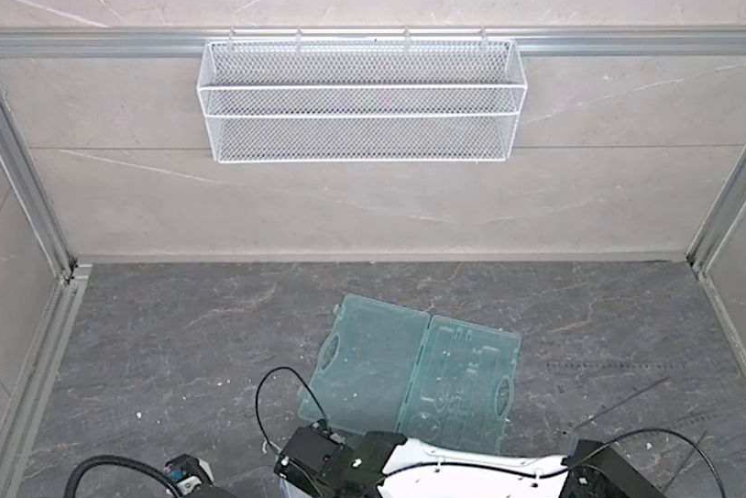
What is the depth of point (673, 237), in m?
1.248
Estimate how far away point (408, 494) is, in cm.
61.7
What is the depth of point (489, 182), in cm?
114.1
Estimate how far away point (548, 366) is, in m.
1.081
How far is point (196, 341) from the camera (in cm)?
111.9
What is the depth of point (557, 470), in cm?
54.0
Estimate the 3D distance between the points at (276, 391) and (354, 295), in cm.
23.0
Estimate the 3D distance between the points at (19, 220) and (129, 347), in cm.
29.3
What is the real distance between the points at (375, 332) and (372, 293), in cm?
8.3
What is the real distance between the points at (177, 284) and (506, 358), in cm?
59.0
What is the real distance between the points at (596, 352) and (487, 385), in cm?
20.2
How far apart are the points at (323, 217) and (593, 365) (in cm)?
52.4
